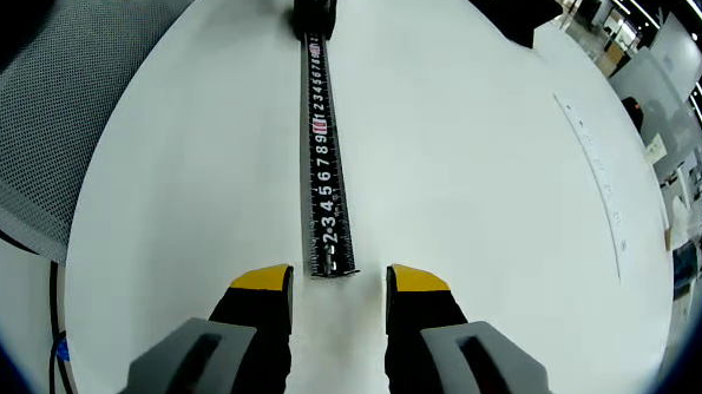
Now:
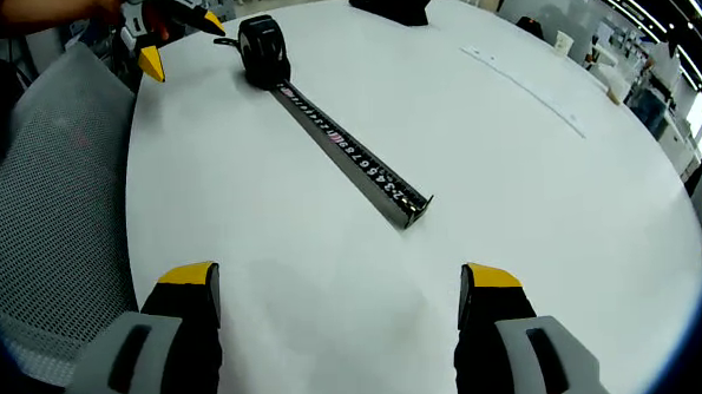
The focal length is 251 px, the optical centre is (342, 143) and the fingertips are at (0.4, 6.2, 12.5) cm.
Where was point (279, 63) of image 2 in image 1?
[325, 13]
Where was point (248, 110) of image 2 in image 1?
[269, 53]
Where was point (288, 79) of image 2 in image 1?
[327, 36]
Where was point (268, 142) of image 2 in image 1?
[258, 95]
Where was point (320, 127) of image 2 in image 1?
[312, 106]
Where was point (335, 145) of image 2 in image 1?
[309, 135]
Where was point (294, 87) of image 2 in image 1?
[325, 48]
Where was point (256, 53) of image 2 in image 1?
out of view
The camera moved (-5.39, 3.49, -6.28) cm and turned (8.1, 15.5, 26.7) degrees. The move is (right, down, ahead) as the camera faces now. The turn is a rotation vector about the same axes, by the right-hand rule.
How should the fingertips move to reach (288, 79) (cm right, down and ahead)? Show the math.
Match in image 1: (327, 36)
Lens distortion: small
Without the rotation = (327, 36) rotated by (-8.1, -15.5, -26.7) degrees = (220, 103)
Shift in x = 220 - 288 = -68 px
Pixels from centre = 220 - 342 = -122 px
Depth = (focal length * move right - pixels from centre * move ahead) / shift = (251 * (-5.39) - (-122) * (-6.28)) / (-68) = (-1352.89 - 766.16) / (-68) = -2119.05 / (-68) = 31.2 cm
Right of the camera ~ -6.9 cm
Down from the camera ~ -8.3 cm
From the fingertips = (right, down, depth) - fingertips = (-6.9, -8.3, 31.2) - (0.4, 6.2, 12.5) = (-7.3, -14.5, 18.7) cm
Is that point where the fingertips would close? no
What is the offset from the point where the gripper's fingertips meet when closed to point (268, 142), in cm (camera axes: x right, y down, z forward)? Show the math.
Match in image 1: (258, 95)
Lens distortion: small
Without the rotation = (258, 95) rotated by (-8.1, -15.5, -26.7) degrees = (169, 191)
Shift in x = 169 - 268 = -99 px
Pixels from centre = 169 - 342 = -173 px
Depth = (focal length * move right - pixels from centre * move ahead) / shift = (251 * (-5.39) - (-173) * (-6.28)) / (-99) = (-1352.89 - 1086.44) / (-99) = -2439.33 / (-99) = 24.6 cm
Right of the camera ~ -7.5 cm
Down from the camera ~ -0.1 cm
From the fingertips = (right, down, depth) - fingertips = (-7.5, -0.1, 24.6) - (0.4, 6.2, 12.5) = (-7.9, -6.3, 12.1) cm
Is that point where the fingertips would close? no
